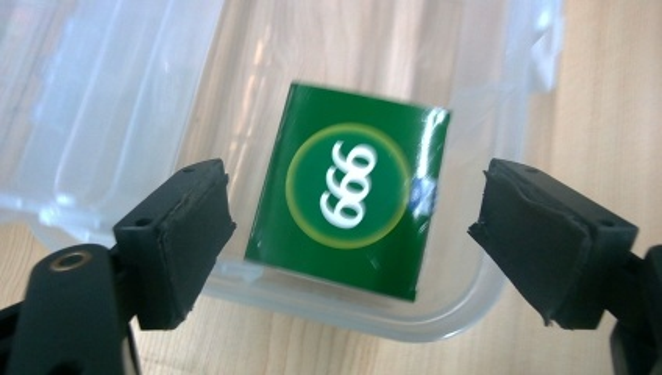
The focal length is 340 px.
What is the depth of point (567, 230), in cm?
7.1
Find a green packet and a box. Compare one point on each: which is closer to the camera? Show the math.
Green packet: at (341, 224), depth ≈ 14.9 cm
Box: at (136, 97), depth ≈ 25.1 cm
Depths: 14.9 < 25.1
Answer: green packet
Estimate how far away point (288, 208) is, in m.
0.15
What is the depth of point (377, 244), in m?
0.15
